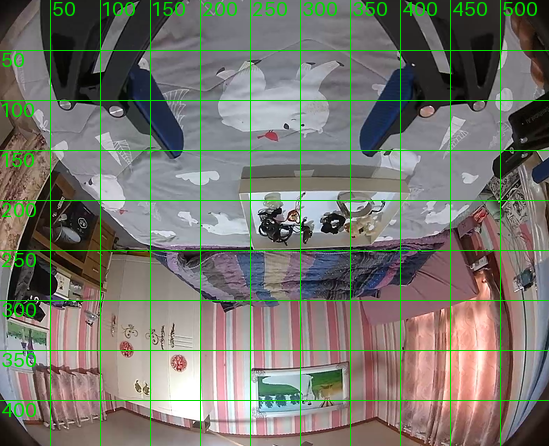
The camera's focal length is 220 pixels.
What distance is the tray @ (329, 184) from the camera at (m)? 0.37 m
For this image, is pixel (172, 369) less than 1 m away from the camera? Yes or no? No
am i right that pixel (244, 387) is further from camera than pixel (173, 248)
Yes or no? Yes
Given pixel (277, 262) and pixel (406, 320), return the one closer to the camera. Pixel (277, 262)
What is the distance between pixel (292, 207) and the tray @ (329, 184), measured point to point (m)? 0.12 m
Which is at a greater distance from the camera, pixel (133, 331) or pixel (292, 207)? Pixel (133, 331)
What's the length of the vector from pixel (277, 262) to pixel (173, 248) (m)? 0.67 m
